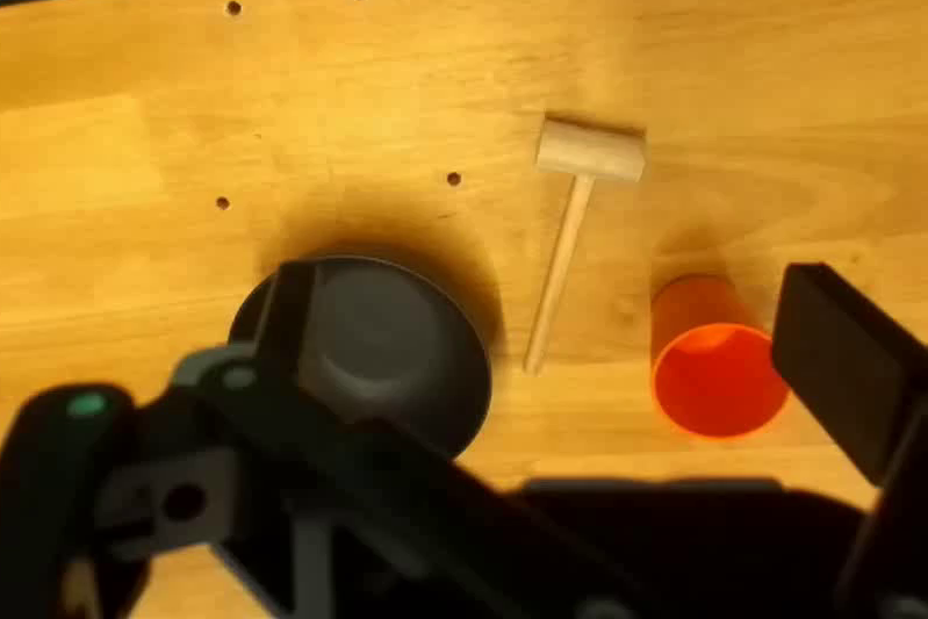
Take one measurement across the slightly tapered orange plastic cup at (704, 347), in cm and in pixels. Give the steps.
Actual span ≈ 10.0 cm
Opposite edges: (680, 277), (736, 436)
Span in pixels = sqrt((736 - 680)^2 + (436 - 277)^2) = 169 px
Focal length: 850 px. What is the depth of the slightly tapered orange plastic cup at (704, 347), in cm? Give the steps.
Distance = focal length * actual span / span in pixels = 850 * 10.0 / 169 = 50.3 cm
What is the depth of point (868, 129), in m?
0.499
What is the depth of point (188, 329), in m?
0.628
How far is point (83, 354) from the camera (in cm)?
65.2
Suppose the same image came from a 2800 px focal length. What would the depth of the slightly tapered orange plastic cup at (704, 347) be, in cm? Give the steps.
Distance = focal length * actual span / span in pixels = 2800 * 10.0 / 169 = 165.7 cm
